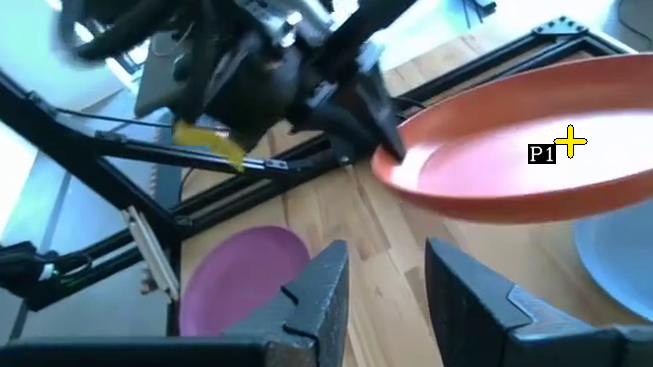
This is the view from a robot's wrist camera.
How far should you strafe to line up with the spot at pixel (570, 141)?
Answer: 0.122 meters right
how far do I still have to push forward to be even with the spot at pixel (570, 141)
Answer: 0.134 meters
